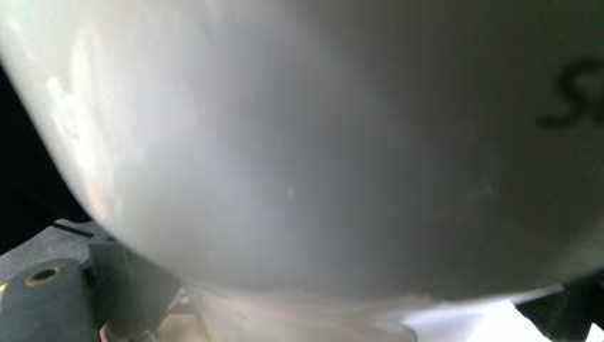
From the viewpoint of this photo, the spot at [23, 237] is 53 in away.
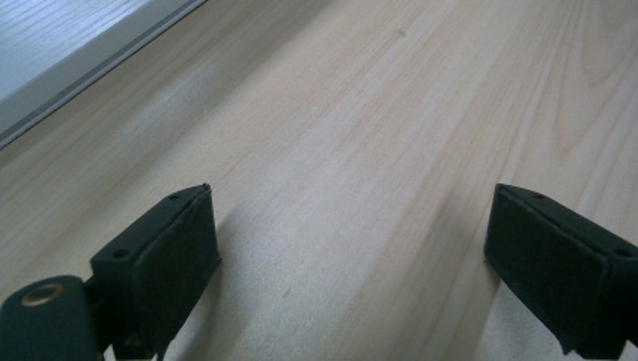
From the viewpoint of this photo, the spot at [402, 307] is 4 in away.
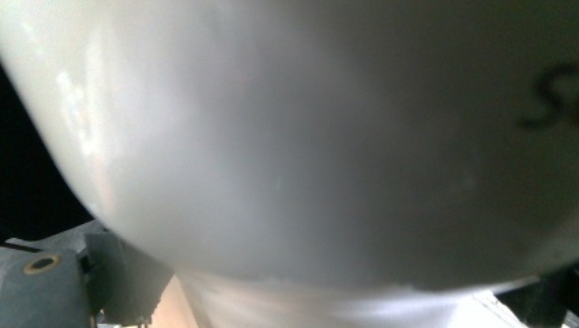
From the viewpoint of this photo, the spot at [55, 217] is 50 in away.
